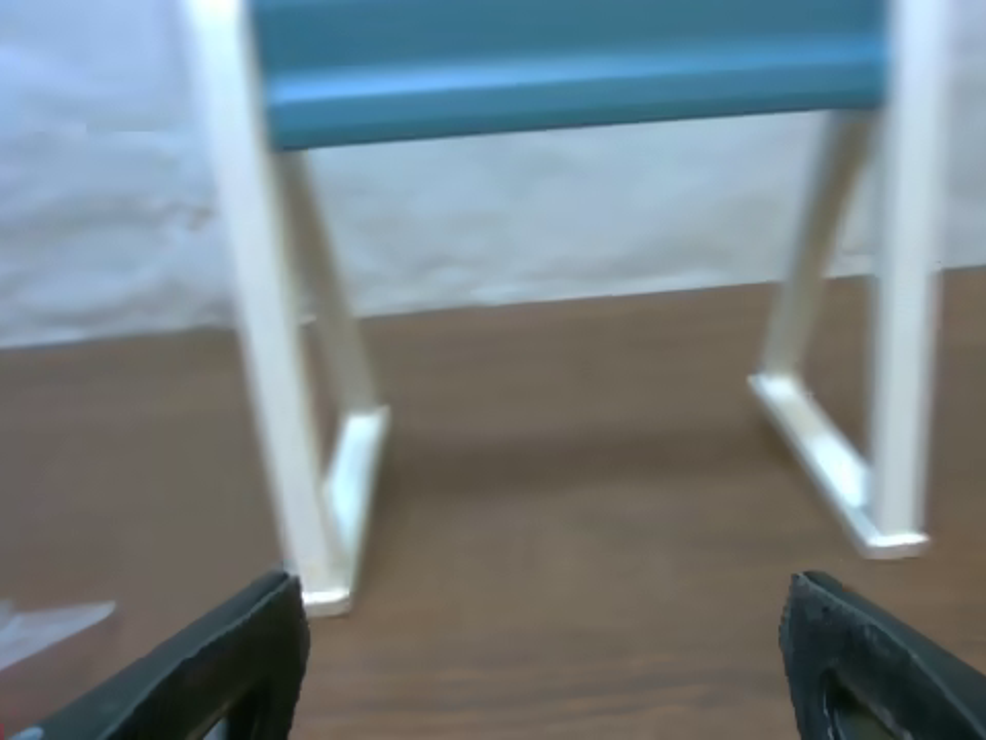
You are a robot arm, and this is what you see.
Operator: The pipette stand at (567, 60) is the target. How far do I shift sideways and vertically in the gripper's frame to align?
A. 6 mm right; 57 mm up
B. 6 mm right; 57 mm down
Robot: A.
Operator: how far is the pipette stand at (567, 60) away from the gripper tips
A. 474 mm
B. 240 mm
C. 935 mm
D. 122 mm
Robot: B.
